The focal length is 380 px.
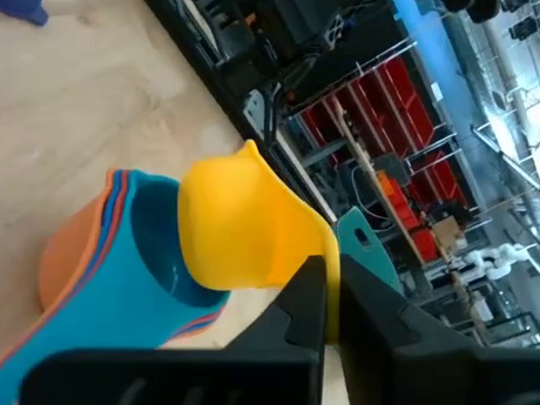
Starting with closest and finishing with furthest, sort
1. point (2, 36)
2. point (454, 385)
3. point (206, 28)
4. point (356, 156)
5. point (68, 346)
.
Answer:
point (454, 385), point (68, 346), point (2, 36), point (206, 28), point (356, 156)

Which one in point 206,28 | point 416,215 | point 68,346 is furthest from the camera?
point 416,215

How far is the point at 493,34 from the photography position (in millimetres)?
3753

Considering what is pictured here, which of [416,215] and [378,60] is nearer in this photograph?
[416,215]

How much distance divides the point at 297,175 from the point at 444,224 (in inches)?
132.34

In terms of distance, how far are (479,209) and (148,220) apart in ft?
15.360

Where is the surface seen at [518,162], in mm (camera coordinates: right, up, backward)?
(2720, 437, -4017)

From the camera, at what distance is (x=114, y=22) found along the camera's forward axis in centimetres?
35.0

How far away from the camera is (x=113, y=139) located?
271mm

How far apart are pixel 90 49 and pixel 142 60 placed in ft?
0.222

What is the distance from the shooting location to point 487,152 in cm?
404.1

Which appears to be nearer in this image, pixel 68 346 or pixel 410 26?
pixel 68 346

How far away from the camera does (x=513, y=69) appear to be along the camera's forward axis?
379.8 centimetres

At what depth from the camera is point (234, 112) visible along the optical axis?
1.590 ft

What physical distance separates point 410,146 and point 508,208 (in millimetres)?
1418

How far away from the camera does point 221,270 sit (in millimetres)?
151

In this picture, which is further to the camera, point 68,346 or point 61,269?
point 61,269

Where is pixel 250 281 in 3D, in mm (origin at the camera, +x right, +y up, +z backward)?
(-7, -31, -151)

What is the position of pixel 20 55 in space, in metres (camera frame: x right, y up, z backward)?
(-0.149, 0.088, -0.233)

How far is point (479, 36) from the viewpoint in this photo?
3.830 metres

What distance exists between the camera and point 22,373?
0.102 meters

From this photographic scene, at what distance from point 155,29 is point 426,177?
163.02 inches

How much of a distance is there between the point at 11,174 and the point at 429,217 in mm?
3841
